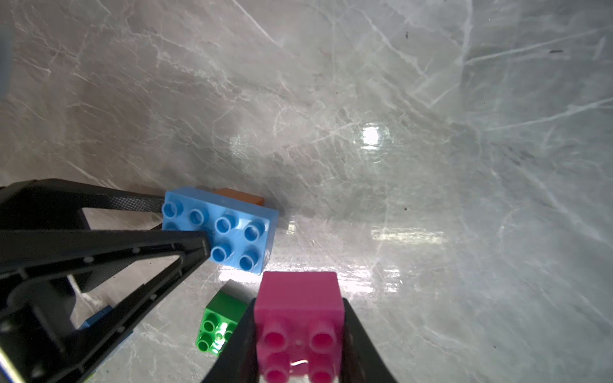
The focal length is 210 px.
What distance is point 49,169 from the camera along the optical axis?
182 mm

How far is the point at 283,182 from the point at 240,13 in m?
0.108

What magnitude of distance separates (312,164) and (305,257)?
63mm

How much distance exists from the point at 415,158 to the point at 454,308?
0.099m

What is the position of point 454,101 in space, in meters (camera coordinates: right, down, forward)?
(0.093, -0.048, 0.129)

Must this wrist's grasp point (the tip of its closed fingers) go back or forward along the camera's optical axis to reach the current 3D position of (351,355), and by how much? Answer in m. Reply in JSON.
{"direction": "back", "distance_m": 0.026}

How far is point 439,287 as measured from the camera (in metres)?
0.144

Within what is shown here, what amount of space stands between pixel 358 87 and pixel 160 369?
271 mm

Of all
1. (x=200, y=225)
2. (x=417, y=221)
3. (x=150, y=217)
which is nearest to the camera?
(x=200, y=225)

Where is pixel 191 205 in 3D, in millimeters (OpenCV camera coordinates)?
(-61, 10, 122)

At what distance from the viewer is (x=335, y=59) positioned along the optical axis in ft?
0.449

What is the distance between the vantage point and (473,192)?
13.4 cm

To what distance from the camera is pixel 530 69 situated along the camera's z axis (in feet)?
0.399

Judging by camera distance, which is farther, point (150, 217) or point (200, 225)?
point (150, 217)

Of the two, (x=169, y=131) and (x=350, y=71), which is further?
(x=169, y=131)

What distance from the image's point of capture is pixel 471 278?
0.141 meters

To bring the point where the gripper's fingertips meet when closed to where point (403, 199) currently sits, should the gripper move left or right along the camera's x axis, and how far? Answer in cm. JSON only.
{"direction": "right", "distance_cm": 6.8}

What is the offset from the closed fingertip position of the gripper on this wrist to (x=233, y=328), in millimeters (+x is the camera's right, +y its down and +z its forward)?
(-47, 42, 55)

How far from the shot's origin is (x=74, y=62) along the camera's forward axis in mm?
166

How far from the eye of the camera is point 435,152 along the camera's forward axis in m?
0.134

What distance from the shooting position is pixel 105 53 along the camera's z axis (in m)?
0.161

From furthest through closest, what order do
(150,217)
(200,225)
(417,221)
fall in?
(150,217)
(417,221)
(200,225)

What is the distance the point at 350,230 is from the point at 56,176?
9.72 inches

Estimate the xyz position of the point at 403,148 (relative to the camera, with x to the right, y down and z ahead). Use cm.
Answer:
(6.6, -2.3, 13.7)

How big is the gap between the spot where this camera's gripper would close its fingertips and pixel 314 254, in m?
0.061

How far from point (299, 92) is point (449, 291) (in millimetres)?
160
